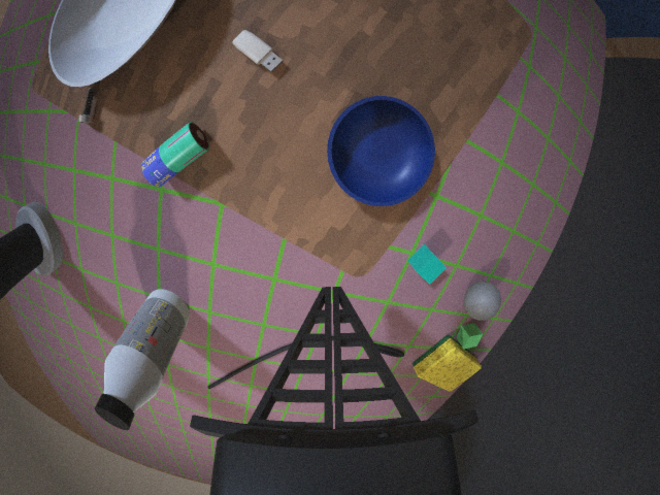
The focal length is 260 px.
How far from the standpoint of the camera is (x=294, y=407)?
324 mm

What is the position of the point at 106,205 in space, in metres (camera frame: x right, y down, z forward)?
(-0.210, -0.039, 0.178)

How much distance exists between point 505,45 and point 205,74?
0.27 meters

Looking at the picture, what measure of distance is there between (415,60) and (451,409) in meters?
0.65

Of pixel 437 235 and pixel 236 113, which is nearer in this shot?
pixel 236 113

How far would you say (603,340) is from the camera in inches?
8.22

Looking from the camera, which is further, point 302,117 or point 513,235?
point 513,235

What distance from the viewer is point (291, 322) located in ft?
0.83

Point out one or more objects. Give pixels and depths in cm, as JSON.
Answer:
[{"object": "bowl", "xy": [381, 151], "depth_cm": 18.7}, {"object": "cube", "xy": [426, 264], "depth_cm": 21.4}, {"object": "ball", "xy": [482, 300], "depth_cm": 22.7}, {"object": "bottle", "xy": [141, 357], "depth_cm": 14.9}, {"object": "USB stick", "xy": [257, 51], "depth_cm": 14.1}, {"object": "battery", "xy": [174, 155], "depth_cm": 15.0}]

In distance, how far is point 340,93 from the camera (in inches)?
6.64

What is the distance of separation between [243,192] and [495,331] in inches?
14.30

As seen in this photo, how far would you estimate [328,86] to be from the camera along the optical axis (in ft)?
0.54

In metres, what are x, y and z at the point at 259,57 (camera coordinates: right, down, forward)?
(-0.049, -0.133, 0.143)

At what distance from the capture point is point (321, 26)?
0.471 ft

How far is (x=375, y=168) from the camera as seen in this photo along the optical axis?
19.2cm

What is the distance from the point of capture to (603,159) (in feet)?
0.80

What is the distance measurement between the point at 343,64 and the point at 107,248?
10.80 inches
